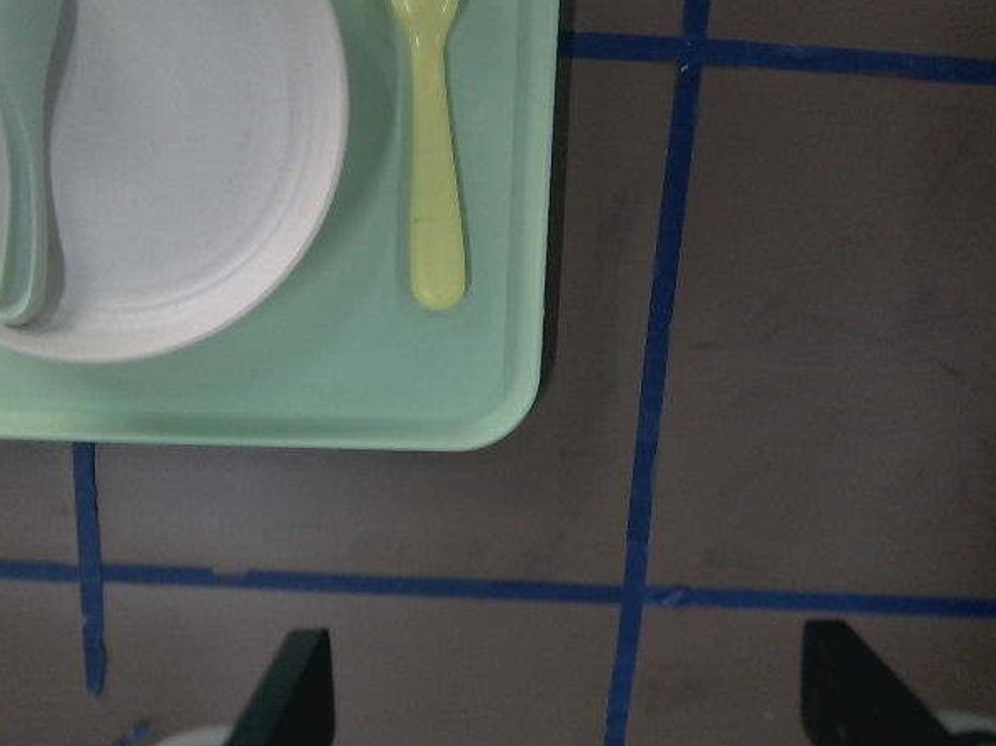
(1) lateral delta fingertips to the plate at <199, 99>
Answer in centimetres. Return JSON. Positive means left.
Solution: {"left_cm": 13.0}
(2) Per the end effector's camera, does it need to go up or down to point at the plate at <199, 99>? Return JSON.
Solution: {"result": "up"}
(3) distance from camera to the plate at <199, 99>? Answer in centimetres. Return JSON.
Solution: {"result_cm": 29.5}
